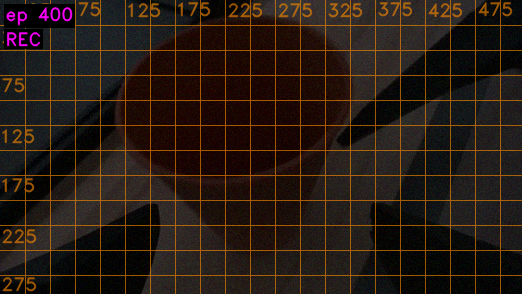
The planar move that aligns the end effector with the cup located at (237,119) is 1.2 centimeters to the left and 2.5 centimeters up.
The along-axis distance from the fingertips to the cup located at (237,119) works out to 6.1 centimeters.
